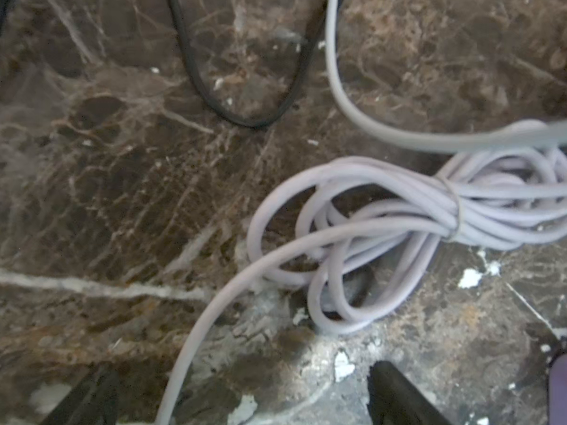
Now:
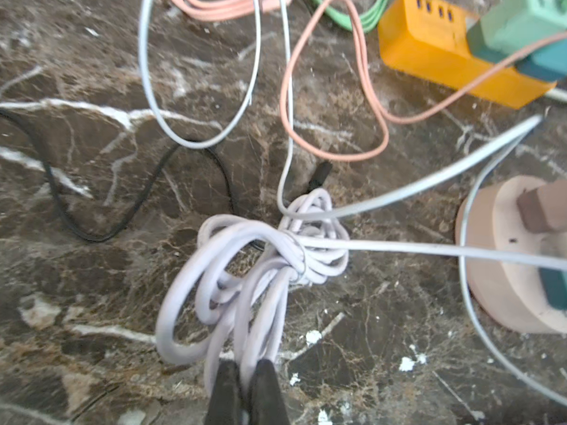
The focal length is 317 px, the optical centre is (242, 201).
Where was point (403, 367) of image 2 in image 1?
[465, 282]
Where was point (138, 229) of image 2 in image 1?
[6, 103]
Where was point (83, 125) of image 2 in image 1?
out of view
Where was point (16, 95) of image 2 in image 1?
out of view
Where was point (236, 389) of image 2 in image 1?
on the gripper
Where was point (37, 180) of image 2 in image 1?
out of view
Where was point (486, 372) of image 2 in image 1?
out of view
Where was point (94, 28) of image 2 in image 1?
out of view
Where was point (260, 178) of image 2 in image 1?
out of view
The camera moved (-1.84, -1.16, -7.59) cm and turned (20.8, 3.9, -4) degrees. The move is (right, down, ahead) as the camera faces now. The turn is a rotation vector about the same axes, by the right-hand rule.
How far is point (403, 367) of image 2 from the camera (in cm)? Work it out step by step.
Match in image 1: (465, 282)
Lens distortion: small, but non-square pixels can throw off triangulation
Estimated depth ≈ 18.9 cm
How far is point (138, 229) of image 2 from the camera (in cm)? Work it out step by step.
Match in image 1: (6, 103)
Lens distortion: small, but non-square pixels can throw off triangulation
Estimated depth ≈ 16.7 cm
